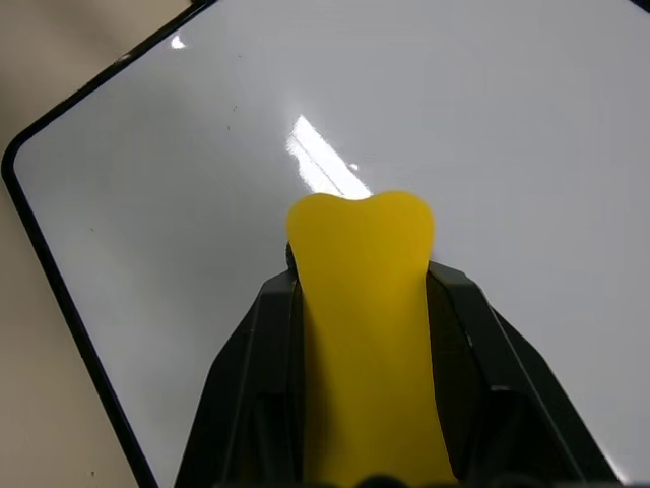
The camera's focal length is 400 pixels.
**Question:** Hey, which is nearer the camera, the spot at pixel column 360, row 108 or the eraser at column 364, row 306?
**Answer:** the eraser at column 364, row 306

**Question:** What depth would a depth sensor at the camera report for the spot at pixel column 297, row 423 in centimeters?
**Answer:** 6.5 cm

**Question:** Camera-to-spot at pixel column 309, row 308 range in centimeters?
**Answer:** 8.8 cm

